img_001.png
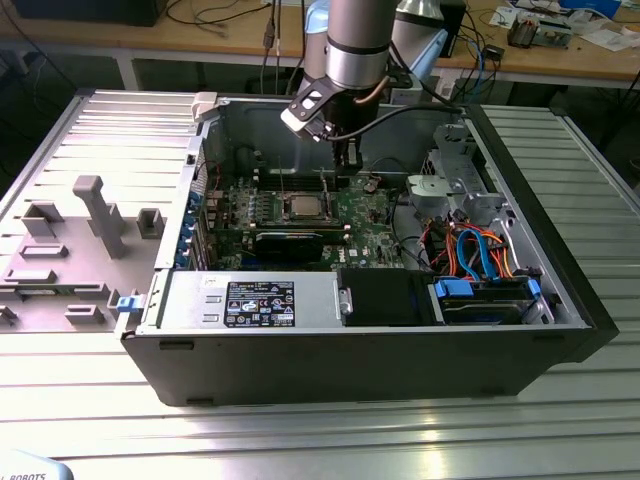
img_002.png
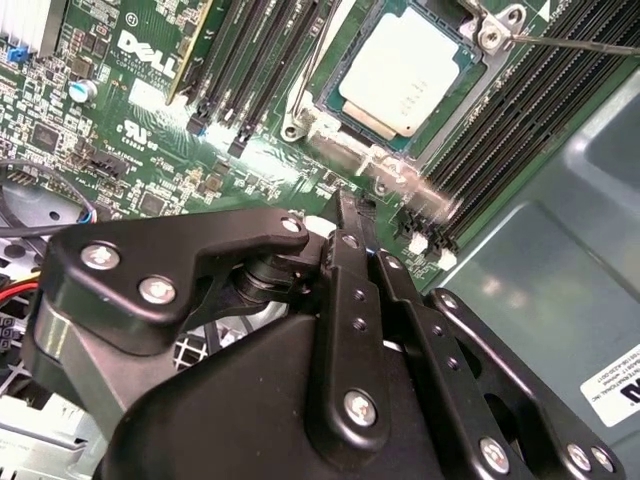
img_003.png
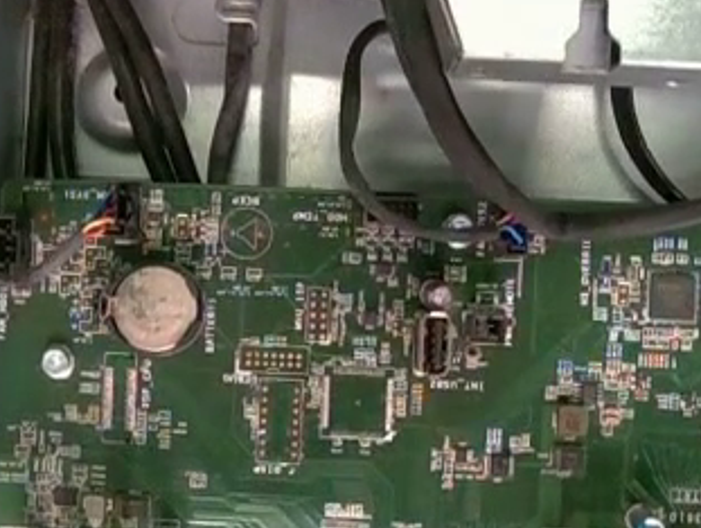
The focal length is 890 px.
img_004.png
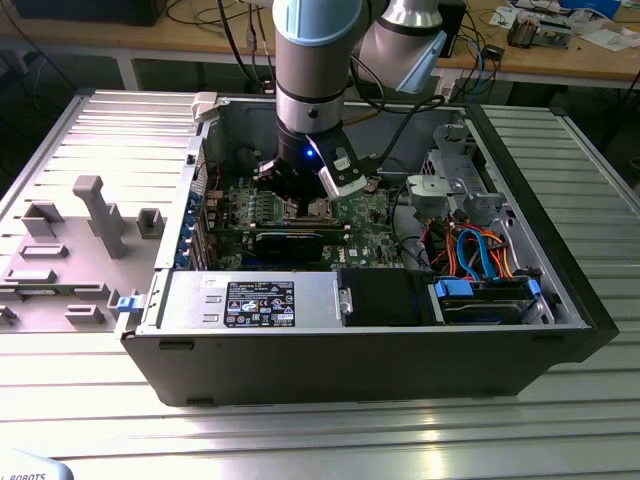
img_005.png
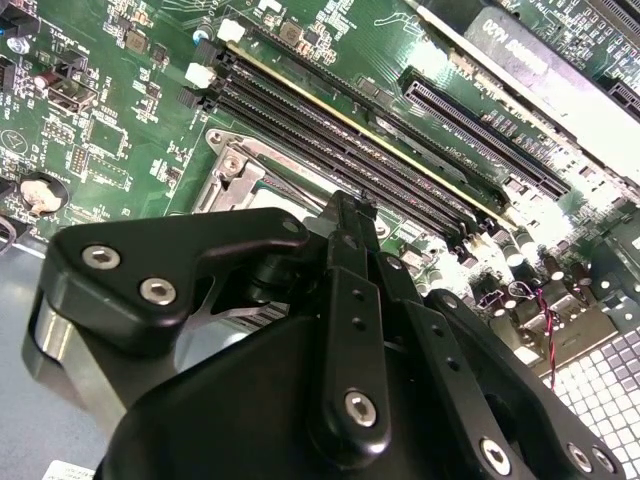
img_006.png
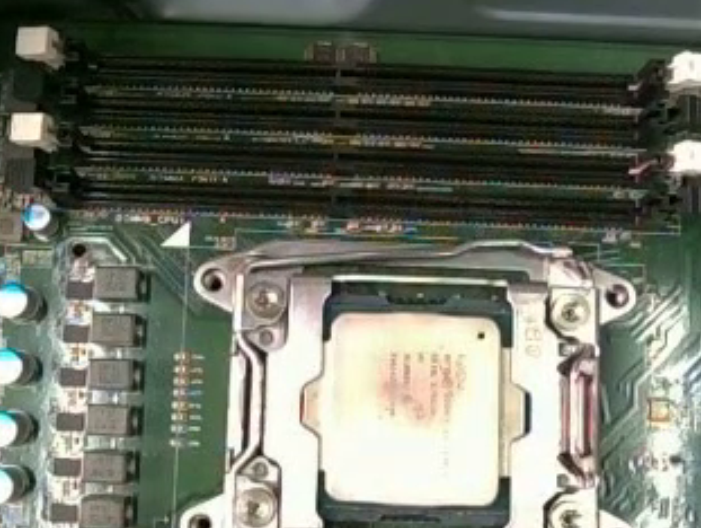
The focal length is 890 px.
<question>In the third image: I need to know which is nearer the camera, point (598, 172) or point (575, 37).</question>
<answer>point (575, 37)</answer>
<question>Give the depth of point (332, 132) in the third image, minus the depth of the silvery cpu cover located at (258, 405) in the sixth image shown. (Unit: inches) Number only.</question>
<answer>1.2</answer>
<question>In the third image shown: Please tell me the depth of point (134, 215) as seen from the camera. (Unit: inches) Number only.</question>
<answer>8.3</answer>
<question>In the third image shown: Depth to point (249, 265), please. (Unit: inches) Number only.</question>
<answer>8.4</answer>
